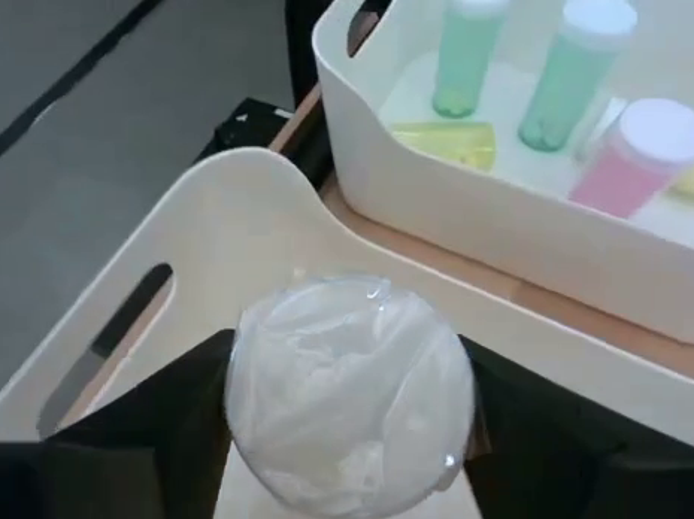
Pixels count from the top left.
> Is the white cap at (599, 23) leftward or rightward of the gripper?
right
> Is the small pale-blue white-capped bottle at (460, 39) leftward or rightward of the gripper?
right
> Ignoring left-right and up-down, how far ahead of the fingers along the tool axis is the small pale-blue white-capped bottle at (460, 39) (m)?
0.142
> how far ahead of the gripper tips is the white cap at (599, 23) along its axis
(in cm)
10.8
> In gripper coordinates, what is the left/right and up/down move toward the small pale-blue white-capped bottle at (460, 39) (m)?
right by 0.061, up by 0.081
